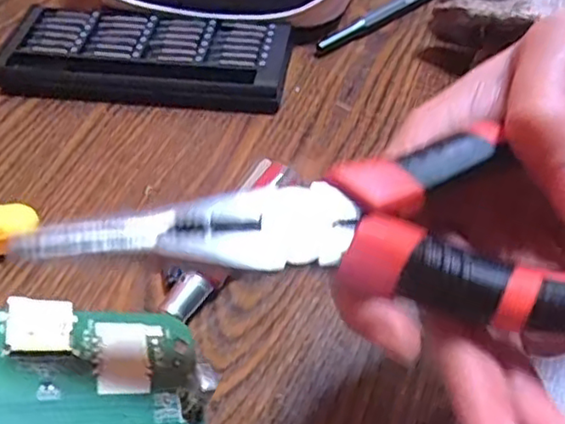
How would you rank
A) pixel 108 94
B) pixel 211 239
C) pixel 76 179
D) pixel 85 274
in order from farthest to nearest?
pixel 108 94
pixel 76 179
pixel 85 274
pixel 211 239

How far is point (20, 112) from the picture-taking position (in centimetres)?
36.0

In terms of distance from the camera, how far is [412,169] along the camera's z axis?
15.3 cm

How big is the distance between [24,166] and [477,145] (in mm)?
248

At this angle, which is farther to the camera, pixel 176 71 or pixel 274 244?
pixel 176 71

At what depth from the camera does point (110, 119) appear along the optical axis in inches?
14.03

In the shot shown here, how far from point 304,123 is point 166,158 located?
74mm

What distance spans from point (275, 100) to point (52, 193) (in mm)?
120

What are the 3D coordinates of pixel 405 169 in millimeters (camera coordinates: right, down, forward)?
(29, -10, 152)

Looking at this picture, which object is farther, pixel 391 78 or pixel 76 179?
pixel 391 78

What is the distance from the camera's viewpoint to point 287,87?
369 mm

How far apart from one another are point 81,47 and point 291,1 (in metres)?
0.119

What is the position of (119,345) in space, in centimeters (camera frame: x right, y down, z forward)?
(-4.1, 3.4, 17.1)

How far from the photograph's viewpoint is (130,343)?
0.566 feet

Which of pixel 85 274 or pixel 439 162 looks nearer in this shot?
pixel 439 162

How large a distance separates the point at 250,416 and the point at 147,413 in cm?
8.8

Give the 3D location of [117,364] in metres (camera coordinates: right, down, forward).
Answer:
(-0.041, 0.038, 0.168)

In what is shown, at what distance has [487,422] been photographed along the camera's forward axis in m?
0.142

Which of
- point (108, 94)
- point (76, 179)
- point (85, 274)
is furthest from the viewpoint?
point (108, 94)

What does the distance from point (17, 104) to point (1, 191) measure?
0.065m

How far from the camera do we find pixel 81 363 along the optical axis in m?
0.165

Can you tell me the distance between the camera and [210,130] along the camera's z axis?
13.65 inches

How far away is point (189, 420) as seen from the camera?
0.547 ft
